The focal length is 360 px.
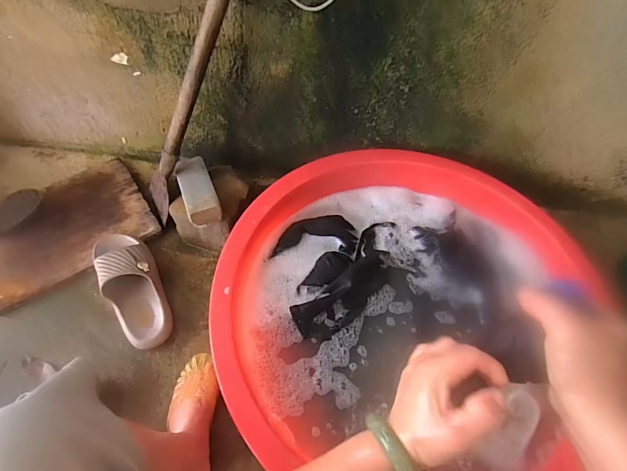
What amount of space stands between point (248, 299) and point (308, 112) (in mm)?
425

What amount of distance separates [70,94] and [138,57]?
23.7cm

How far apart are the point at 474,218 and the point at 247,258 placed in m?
0.50

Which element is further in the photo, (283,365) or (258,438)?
(283,365)

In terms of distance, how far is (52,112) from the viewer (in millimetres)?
860

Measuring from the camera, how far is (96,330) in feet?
2.39

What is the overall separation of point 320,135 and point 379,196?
0.646ft

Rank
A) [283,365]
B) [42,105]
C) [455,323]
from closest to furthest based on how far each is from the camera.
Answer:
[283,365]
[455,323]
[42,105]

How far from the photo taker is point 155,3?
2.061 feet

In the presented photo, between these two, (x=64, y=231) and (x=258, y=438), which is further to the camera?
(x=64, y=231)

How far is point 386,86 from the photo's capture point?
0.73 meters

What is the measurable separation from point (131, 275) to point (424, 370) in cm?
62.2

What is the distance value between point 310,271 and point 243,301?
14.0cm

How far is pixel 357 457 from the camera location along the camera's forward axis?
0.30 m

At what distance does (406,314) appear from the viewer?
2.263 feet

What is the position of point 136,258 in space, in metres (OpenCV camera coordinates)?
(-0.370, 0.048, 0.739)

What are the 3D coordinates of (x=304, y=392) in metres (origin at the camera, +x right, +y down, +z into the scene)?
(-0.016, 0.259, 0.598)

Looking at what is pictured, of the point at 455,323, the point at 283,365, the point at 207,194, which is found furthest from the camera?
the point at 207,194

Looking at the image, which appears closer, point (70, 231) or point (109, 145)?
point (70, 231)

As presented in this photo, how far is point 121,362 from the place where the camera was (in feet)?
2.31

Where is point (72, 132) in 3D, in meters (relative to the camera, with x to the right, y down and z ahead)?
(-0.627, -0.268, 0.909)

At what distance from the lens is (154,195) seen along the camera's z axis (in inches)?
34.84

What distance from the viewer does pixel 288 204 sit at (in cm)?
75.3
